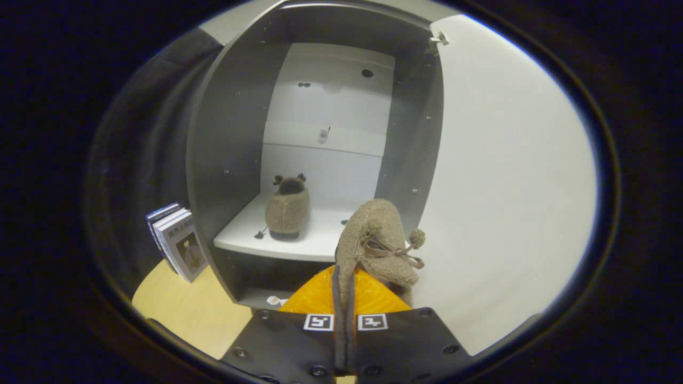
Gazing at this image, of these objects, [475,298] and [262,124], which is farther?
[262,124]

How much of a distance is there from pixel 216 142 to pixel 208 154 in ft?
0.09

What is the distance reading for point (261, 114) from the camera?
34.3 cm

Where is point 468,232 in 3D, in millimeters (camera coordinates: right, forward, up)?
(142, 165, -45)

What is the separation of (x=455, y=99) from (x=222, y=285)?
0.51 m

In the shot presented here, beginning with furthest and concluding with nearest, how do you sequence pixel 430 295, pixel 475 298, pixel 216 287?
pixel 216 287, pixel 430 295, pixel 475 298

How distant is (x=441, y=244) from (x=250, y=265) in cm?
40.2

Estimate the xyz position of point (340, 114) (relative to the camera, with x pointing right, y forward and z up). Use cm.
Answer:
(-1.5, 42.9, 26.3)

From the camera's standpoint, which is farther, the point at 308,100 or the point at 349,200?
the point at 349,200

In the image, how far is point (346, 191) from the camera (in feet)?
1.66

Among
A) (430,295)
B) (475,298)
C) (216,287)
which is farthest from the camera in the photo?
(216,287)

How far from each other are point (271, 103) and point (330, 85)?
0.566 feet

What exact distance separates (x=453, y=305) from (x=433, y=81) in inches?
16.12

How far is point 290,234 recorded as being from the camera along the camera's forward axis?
0.797 ft

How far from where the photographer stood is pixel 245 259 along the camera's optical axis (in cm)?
32.4

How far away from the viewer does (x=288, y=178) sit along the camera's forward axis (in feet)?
1.12

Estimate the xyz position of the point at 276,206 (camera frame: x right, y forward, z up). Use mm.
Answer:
(-98, 231, -13)

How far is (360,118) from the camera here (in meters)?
0.44

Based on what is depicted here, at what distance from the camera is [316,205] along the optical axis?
17.02 inches

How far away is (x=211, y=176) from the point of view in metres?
0.19

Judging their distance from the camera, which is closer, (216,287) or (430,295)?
(430,295)

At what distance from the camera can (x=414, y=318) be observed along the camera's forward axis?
2.40 inches

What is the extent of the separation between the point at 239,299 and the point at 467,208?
43.8 cm
